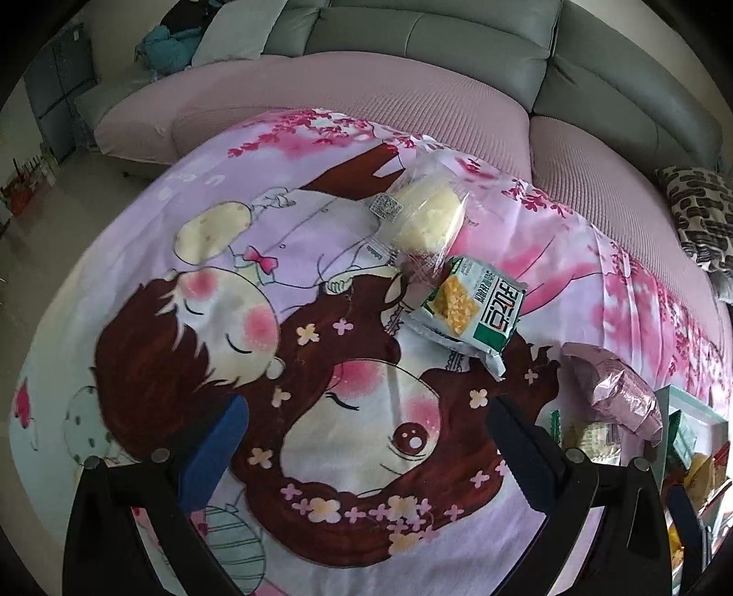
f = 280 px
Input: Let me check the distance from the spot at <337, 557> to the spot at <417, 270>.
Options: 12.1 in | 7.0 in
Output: 7.0 in
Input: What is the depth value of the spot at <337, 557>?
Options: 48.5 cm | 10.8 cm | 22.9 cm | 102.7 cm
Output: 10.8 cm
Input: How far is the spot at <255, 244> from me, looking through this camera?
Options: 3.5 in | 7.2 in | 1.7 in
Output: 7.2 in
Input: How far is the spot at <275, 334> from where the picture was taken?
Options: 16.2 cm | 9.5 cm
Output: 16.2 cm
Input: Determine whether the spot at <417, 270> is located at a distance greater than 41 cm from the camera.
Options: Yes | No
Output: No
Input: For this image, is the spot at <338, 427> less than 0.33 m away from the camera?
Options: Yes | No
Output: Yes
